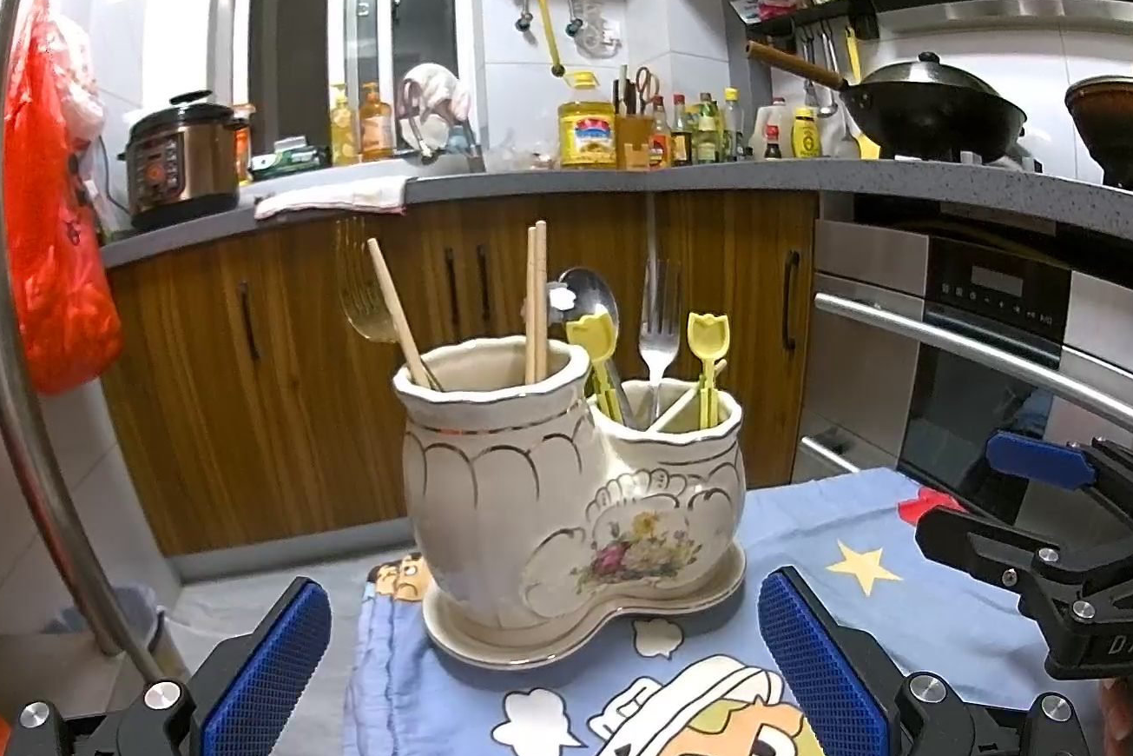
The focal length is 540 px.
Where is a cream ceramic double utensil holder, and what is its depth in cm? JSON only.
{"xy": [553, 520], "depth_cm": 21.5}
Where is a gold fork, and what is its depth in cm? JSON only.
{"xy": [365, 308], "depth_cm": 23.8}
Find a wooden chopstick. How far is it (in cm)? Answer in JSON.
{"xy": [374, 249], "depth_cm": 22.4}
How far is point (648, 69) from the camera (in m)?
1.30
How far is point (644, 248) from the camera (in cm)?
109.7
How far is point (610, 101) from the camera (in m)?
1.34
